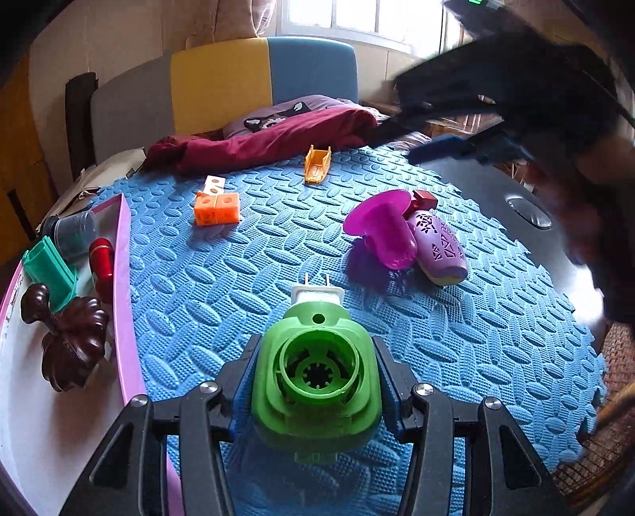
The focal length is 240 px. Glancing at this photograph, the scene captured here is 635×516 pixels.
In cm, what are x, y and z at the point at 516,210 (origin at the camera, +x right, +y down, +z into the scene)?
(41.7, -13.9, 36.4)

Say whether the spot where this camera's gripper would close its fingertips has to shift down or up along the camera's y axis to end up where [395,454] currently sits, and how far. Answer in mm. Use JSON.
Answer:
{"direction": "down", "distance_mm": 49}

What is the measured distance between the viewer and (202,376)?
11.3 cm

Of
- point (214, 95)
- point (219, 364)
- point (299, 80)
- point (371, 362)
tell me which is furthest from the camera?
point (299, 80)

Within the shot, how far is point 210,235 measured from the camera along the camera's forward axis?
194 mm

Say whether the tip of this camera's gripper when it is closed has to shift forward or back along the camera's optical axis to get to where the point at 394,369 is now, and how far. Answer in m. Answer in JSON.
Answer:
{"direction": "back", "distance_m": 0.039}

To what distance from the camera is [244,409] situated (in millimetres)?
81

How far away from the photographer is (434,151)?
0.538 feet

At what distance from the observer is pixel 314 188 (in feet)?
0.845

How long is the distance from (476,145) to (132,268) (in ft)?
0.968

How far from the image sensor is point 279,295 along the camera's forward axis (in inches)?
6.04

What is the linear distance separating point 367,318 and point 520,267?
193 millimetres

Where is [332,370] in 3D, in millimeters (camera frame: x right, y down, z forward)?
(7, 37, 92)

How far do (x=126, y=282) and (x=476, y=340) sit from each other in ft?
0.816

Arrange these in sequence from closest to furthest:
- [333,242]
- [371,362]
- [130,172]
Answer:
[371,362]
[333,242]
[130,172]

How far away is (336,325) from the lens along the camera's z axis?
109mm

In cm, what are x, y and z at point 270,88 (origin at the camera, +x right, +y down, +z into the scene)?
(-16.7, -70.5, 70.2)

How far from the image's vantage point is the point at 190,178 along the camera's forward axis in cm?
28.2

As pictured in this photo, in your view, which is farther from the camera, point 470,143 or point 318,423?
point 470,143

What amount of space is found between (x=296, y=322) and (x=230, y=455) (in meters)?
0.073

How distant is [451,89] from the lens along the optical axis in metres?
0.077

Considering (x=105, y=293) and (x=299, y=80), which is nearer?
(x=105, y=293)

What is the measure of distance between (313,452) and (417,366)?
0.247ft

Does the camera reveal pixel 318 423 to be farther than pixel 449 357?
No

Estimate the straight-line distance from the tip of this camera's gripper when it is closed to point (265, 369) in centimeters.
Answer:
4.3

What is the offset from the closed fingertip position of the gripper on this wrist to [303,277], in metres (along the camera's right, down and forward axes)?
(-0.008, -0.035, 0.034)

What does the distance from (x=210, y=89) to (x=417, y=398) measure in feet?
3.279
